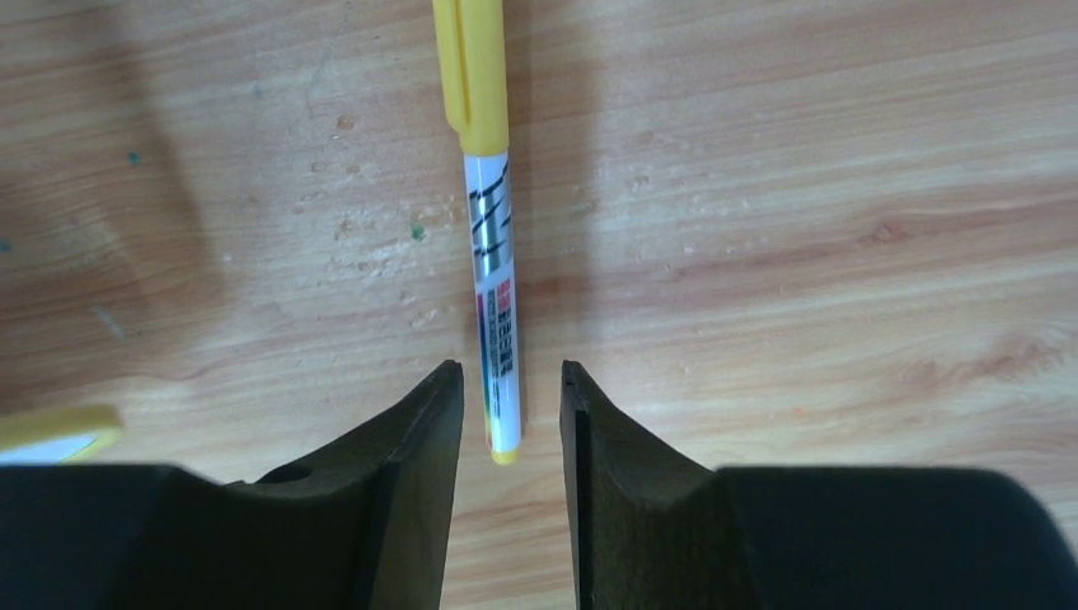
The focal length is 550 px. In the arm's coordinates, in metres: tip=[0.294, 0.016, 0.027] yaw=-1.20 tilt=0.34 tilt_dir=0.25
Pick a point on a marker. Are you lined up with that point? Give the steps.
Marker: pixel (469, 31)
Going straight down, the gripper lands at: (512, 363)
Offset right in the picture ≈ -0.007 m
Offset up in the picture ≈ 0.084 m
Picture right, in the arm's axes = (cos(yaw), sin(yaw)) = (cos(-1.20), sin(-1.20)) = (0.362, -0.932)
Picture up, in the arm's axes = (-sin(yaw), cos(yaw)) = (0.932, 0.362)
Move = offset right × picture right + offset up × picture up = -0.007 × (0.362, -0.932) + 0.084 × (0.932, 0.362) = (0.076, 0.037) m
Target = tip + move = (0.294, 0.016) + (0.076, 0.037) = (0.370, 0.053) m
Distance to move = √(0.076² + 0.037²) = 0.085 m
Lined up (within 0.02 m)? 0.085 ≥ 0.02, so no
